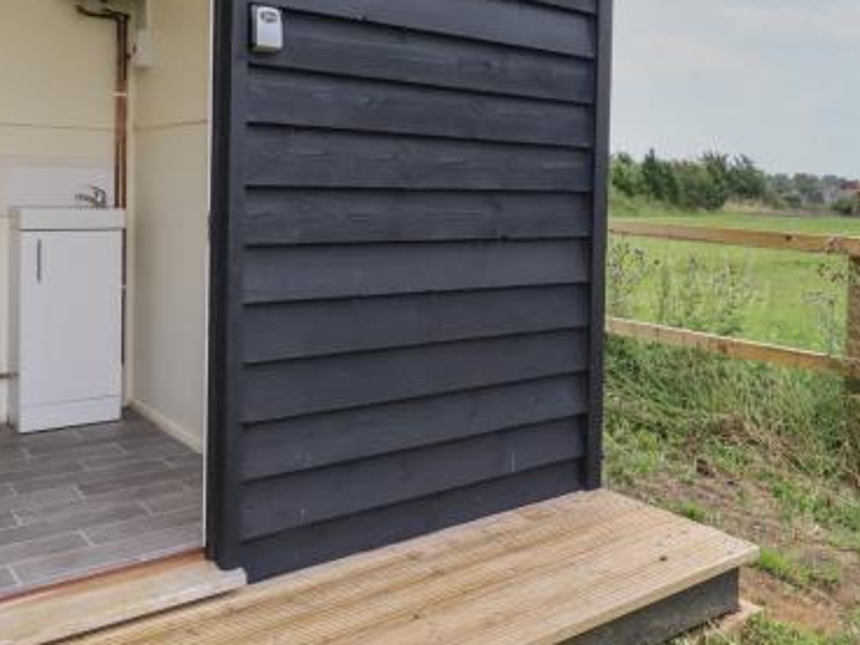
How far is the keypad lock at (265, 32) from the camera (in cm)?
191.5
